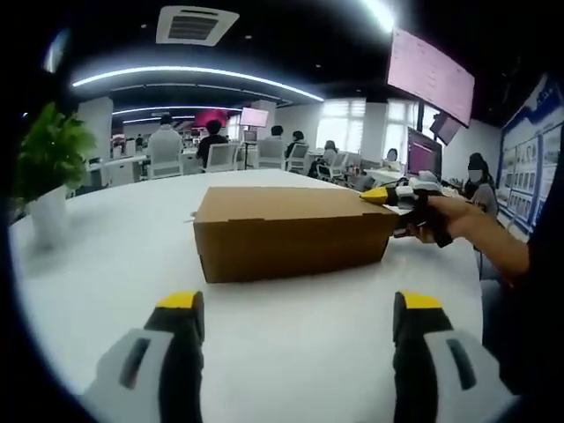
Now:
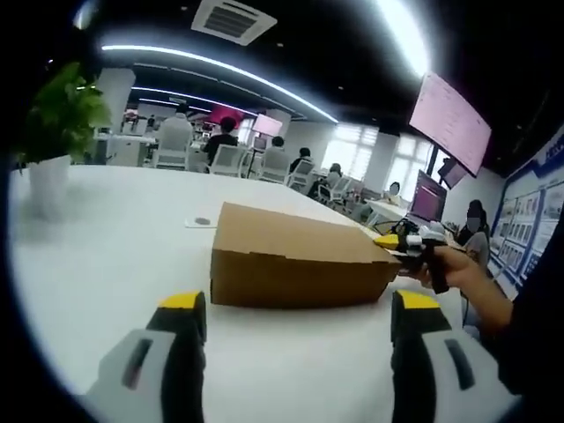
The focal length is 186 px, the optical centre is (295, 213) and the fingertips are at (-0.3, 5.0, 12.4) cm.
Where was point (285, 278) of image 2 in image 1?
[271, 242]
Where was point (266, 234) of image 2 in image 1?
[248, 204]
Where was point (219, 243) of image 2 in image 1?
[200, 218]
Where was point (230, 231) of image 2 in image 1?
[212, 207]
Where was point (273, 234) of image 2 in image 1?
[255, 203]
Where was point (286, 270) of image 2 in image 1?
[272, 234]
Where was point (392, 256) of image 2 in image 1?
[385, 209]
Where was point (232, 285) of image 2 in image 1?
[221, 259]
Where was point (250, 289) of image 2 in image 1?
[240, 260]
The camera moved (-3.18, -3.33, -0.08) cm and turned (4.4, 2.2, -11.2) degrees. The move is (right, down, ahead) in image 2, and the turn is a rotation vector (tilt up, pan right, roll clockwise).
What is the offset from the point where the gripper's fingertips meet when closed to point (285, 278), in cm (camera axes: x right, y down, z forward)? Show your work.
In image 1: (271, 242)
Lens distortion: small
Corrected for the turn = (271, 242) rotated by (-4.4, -2.2, 11.2) degrees = (257, 251)
Disparity in x = 257 − 285 = -28 px
Pixels from centre = 257 − 295 = -38 px
Depth = (focal length × move right − pixels from centre × move ahead) / disparity = (186 × (-3.18) − (-38) × (-0.08)) / (-28) = (-591.48 − 3.04) / (-28) = -594.52 / (-28) = 21.2 cm
Right of the camera ≈ -1.1 cm
Down from the camera ≈ 7.7 cm
Offset = (right, down, depth) − fingertips = (-1.1, 7.7, 21.2) − (-0.3, 5.0, 12.4) = (-0.8, 2.7, 8.8) cm
Between the fingers? no
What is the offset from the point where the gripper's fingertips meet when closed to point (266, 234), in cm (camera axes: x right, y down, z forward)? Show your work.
In image 1: (248, 204)
Lens distortion: small
Corrected for the turn = (248, 204) rotated by (-4.4, -2.2, 11.2) degrees = (242, 208)
Disparity in y = 208 − 234 = -26 px
Pixels from centre = 208 − 213 = -5 px
Depth = (focal length × move down − pixels from centre × move ahead) / disparity = (186 × (-3.33) − (-5) × (-0.08)) / (-26) = (-619.38 − 0.4) / (-26) = -619.78 / (-26) = 23.8 cm
Right of the camera = (x − centre x) × depth / focal length = (266 − 295) × 23.8 / 186 = -3.7 cm
Down from the camera = (y − centre y) × depth / focal length = (234 − 213) × 23.8 / 186 = 2.7 cm
Offset = (right, down, depth) − fingertips = (-3.7, 2.7, 23.8) − (-0.3, 5.0, 12.4) = (-3.4, -2.3, 11.4) cm
Between the fingers? no
